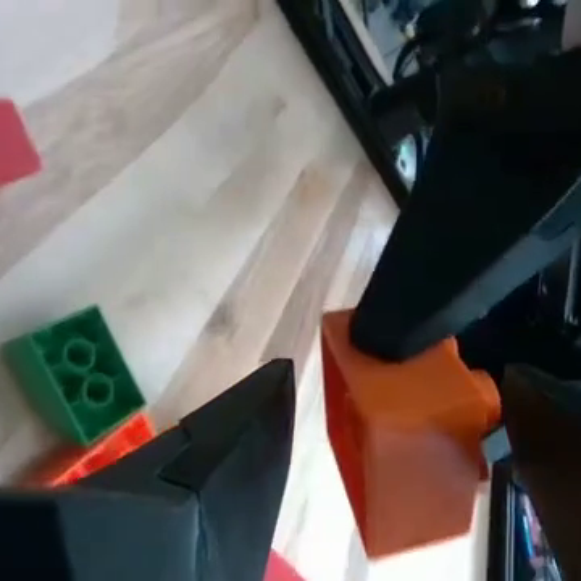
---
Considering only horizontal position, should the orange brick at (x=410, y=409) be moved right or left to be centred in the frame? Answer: left
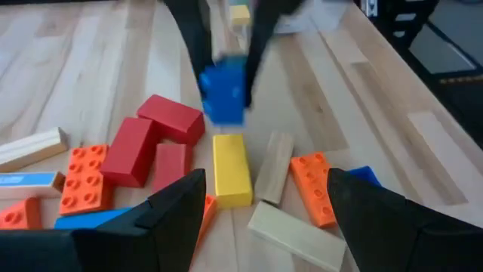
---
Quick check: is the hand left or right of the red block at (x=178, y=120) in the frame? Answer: right
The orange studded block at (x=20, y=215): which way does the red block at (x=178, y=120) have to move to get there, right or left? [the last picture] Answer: left
